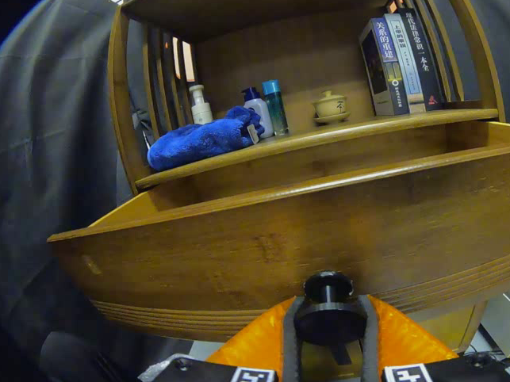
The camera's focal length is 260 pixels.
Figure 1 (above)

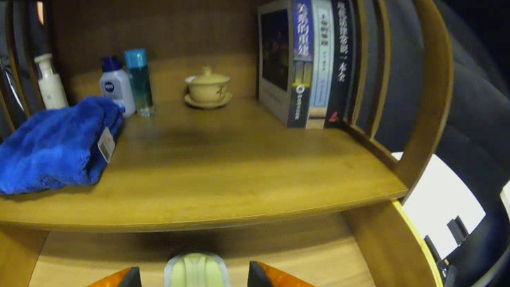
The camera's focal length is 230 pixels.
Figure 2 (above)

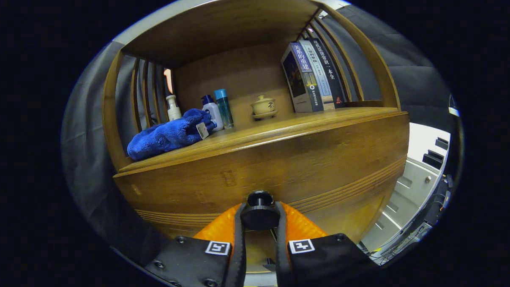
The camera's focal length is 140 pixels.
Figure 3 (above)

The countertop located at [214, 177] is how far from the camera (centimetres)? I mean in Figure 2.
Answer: Around 24.1 centimetres
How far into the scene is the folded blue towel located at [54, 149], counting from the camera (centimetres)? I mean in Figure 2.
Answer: Around 17.4 centimetres
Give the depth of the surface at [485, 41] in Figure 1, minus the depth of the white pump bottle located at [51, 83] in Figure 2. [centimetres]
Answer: -8.8 centimetres
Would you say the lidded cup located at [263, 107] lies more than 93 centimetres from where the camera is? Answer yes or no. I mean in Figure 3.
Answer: No
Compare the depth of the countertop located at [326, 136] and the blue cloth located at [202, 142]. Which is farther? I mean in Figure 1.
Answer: The blue cloth
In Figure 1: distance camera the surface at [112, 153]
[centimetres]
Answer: Around 103.4 centimetres
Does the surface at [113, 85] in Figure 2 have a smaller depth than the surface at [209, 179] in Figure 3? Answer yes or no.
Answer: No
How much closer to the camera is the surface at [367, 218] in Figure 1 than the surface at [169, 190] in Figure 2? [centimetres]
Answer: 8.6 centimetres
